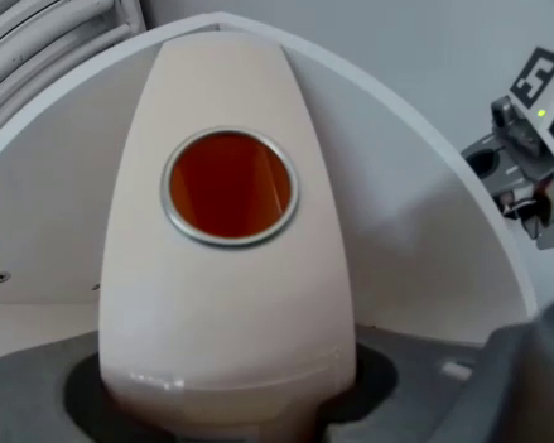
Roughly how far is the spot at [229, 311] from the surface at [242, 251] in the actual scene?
2.0 cm
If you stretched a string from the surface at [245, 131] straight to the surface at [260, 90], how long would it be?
3.6 cm
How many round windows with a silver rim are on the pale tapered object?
One
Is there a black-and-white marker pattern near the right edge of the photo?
Yes
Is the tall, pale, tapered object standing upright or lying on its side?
Standing upright
